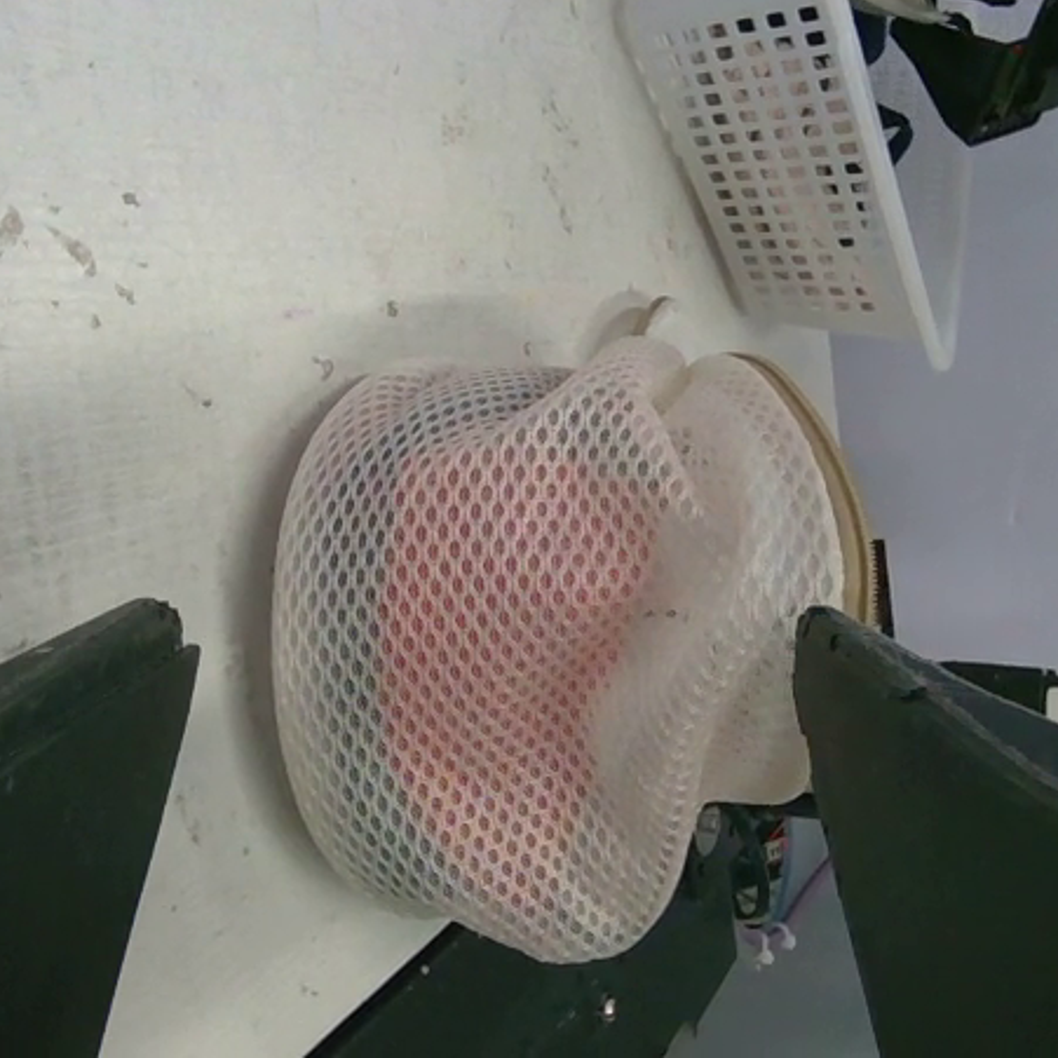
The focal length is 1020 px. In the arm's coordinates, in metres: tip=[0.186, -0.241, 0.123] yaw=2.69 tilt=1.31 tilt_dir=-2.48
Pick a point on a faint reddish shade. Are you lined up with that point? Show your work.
Faint reddish shade: at (521, 540)
Where the gripper would land if lowered vertically: (26, 630)
Error right in the image ≈ 0.070 m
Error up in the image ≈ 0.022 m
Image right, in the arm's axes = (cos(yaw), sin(yaw)) = (cos(2.69), sin(2.69)) = (-0.900, 0.436)
Image up, in the arm's axes = (-sin(yaw), cos(yaw)) = (-0.436, -0.900)
Move = error right * image right + error up * image up = 0.070 * (-0.900, 0.436) + 0.022 * (-0.436, -0.900) = (-0.073, 0.011) m
Target = tip + move = (0.186, -0.241) + (-0.073, 0.011) = (0.113, -0.230) m
Distance to move = sqrt((-0.073)^2 + 0.011^2) = 0.074 m
Lined up (within 0.02 m)? 0.074 >= 0.02, so no
